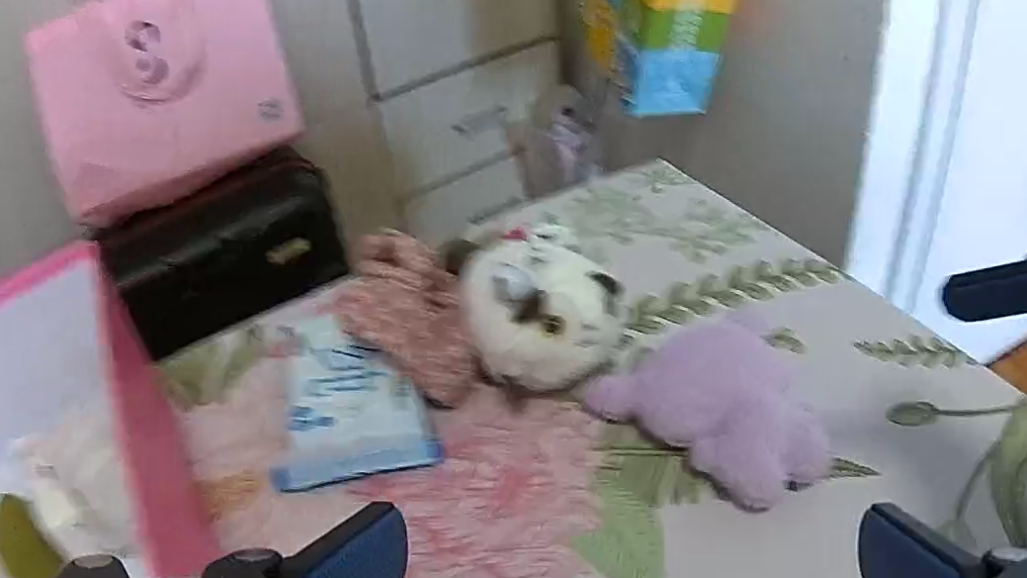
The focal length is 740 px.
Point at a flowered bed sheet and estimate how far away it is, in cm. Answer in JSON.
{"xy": [580, 569], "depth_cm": 30.7}
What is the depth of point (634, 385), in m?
0.355
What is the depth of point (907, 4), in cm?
66.5
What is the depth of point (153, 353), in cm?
76.7
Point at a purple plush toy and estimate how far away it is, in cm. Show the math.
Location: (713, 395)
Opposite edges: (649, 355), (828, 468)
Apparent size = √((828 − 649)² + (468 − 355)²) = 212 px
Actual size ≈ 10.1 cm
Distance from the camera = focal length × actual size / apparent size = 740 × 10.1 / 212 = 35.3 cm
